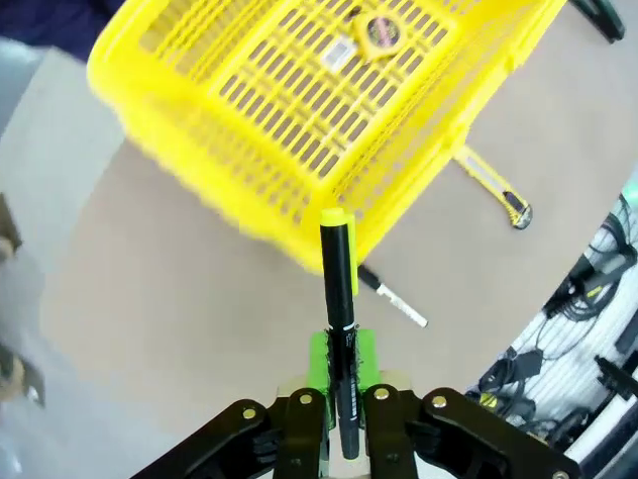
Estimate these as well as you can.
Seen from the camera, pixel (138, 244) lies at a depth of 435 millimeters.
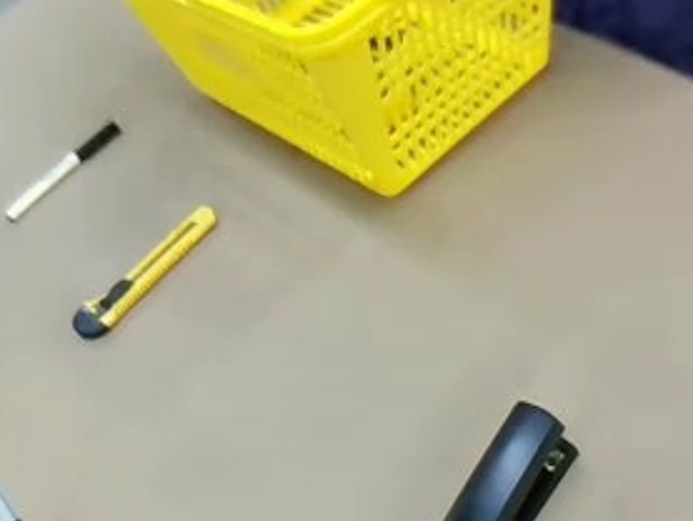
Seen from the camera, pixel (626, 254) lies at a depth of 599 millimeters.
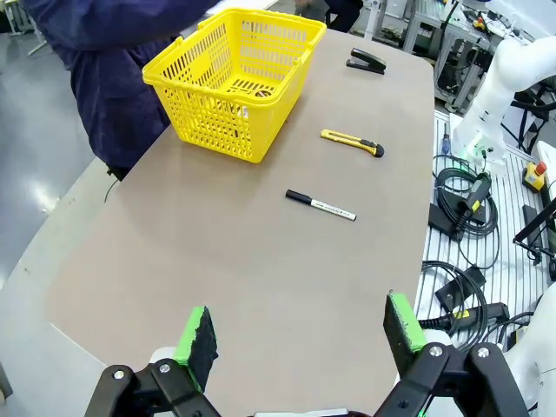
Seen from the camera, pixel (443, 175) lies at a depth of 835 millimeters.
